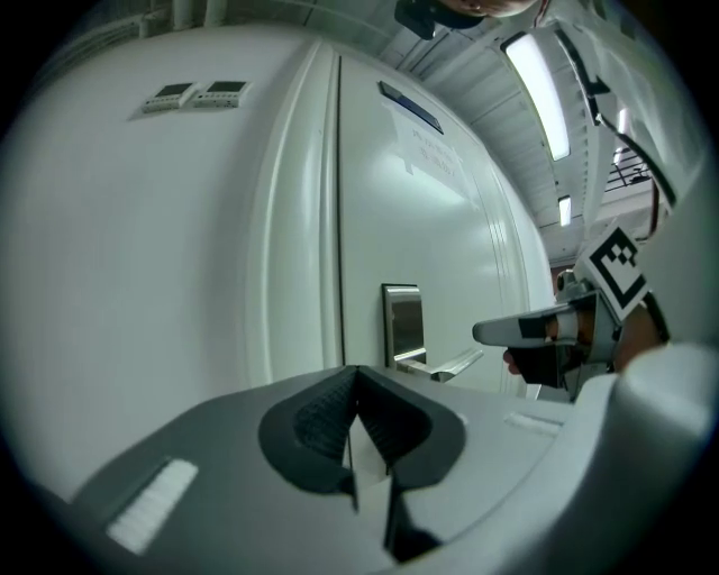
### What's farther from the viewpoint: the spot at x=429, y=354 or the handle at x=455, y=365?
the spot at x=429, y=354

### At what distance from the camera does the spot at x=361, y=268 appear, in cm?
about 22.1 cm

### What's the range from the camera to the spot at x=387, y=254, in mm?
about 244 mm

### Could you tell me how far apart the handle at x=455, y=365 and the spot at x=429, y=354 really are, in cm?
about 6.4 cm

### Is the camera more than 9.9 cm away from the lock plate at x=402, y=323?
yep

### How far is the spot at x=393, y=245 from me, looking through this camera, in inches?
about 10.0 in

